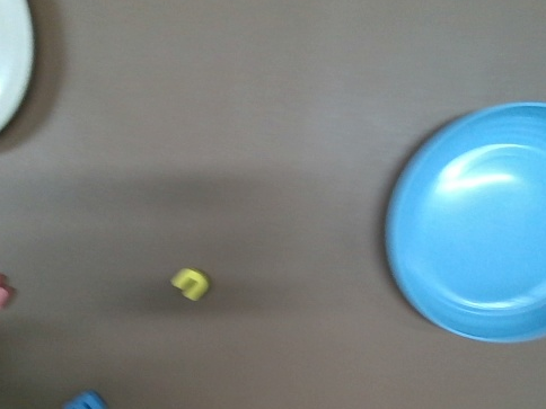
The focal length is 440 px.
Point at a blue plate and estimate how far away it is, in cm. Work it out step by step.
Location: (510, 218)
Endpoints: (508, 105), (508, 341)
Span in the image = 341 − 105 = 236 px
True span ≈ 19.6 cm
Distance = focal length × true span / span in the image = 440 × 19.6 / 236 = 36.5 cm
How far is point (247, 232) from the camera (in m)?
0.393
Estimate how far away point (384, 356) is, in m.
0.414
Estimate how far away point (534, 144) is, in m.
0.356
